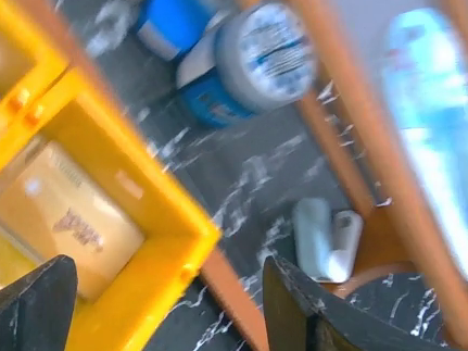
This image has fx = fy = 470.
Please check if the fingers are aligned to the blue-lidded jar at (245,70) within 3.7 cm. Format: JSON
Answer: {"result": false}
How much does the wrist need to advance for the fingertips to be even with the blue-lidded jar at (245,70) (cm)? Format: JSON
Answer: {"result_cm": 16.1}
